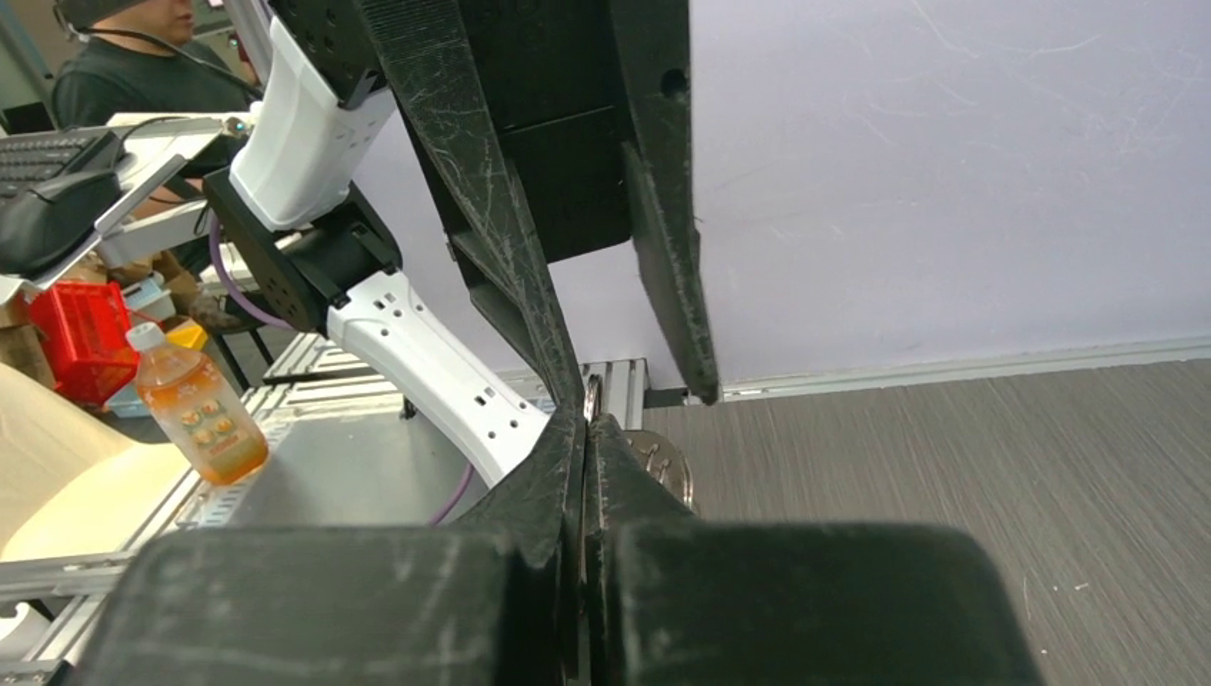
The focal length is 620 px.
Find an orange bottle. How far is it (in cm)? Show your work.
Position in the image: (187, 393)
Edge pixels: (137, 326), (245, 474)
Span in the image = sqrt((245 - 137)^2 + (474 - 326)^2) = 183 px
Physical span ≈ 20.0 cm
Depth = focal length * physical span / span in the image = 620 * 20.0 / 183 = 67.8 cm
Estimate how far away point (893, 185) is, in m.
0.618
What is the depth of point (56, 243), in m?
0.405
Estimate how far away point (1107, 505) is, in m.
0.497
